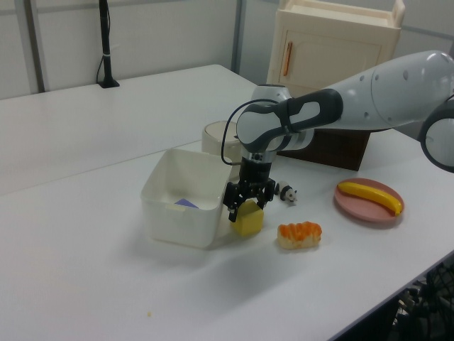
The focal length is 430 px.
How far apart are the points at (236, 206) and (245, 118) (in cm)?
26.6
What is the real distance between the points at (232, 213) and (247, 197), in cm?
5.5
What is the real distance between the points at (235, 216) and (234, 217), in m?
0.004
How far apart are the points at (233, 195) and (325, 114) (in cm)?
36.3
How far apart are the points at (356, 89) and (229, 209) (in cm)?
46.8
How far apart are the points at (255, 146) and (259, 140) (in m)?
0.021
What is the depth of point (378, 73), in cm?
70.4
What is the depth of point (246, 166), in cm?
103.4
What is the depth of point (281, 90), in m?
0.958
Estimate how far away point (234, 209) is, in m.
1.059
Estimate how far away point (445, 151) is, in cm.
58.3
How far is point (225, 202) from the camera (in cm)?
105.8
